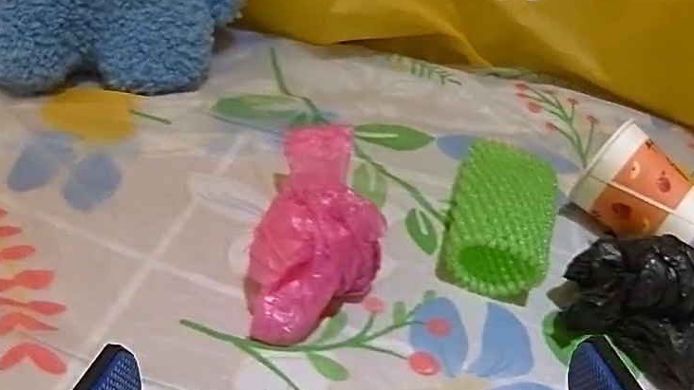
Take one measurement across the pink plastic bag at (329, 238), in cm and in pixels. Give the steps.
Real span ≈ 5.2 cm
Edge pixels: (257, 226), (380, 247)
Span in pixels = √((380 - 257)² + (247 - 226)²) = 125 px
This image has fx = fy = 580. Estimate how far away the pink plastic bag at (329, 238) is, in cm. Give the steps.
Depth = focal length · real span / span in pixels = 580 · 5.2 / 125 = 24.1 cm
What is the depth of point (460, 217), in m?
0.29
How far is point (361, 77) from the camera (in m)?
0.42
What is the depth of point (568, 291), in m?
0.30
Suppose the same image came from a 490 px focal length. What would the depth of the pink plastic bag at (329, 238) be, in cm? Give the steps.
Depth = focal length · real span / span in pixels = 490 · 5.2 / 125 = 20.4 cm
